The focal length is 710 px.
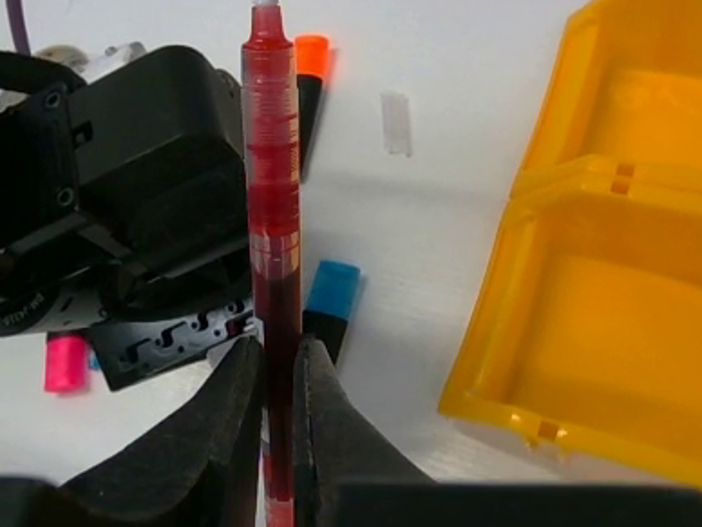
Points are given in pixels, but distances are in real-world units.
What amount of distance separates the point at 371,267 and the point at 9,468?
0.268 meters

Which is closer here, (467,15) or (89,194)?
(89,194)

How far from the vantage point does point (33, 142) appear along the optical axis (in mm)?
212

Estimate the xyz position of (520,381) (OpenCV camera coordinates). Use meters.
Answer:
(0.087, 0.061, 0.373)

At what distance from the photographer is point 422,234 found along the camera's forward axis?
0.423 meters

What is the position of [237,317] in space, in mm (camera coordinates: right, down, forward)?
(-52, 25, 322)

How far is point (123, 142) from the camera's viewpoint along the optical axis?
0.662ft

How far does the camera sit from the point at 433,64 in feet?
1.522

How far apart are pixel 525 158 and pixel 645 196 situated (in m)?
0.087

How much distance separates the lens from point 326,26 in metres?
0.500

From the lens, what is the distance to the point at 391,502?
33 millimetres

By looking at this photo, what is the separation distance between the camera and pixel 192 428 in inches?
3.64

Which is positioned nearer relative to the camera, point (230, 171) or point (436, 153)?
point (230, 171)

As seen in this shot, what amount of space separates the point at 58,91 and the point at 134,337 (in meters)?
0.143

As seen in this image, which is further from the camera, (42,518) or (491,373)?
(491,373)

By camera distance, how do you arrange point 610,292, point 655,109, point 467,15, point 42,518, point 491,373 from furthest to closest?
point 467,15 > point 655,109 > point 610,292 > point 491,373 > point 42,518

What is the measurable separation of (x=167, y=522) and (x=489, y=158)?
40.4 cm

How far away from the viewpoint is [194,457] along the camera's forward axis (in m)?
0.083

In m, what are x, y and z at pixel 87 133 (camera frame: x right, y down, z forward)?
(-0.080, -0.040, 0.212)

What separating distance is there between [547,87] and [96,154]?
27.8cm

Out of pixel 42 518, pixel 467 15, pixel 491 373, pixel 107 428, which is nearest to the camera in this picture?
pixel 42 518

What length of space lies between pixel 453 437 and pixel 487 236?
0.115 m

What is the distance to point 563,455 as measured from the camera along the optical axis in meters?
0.356
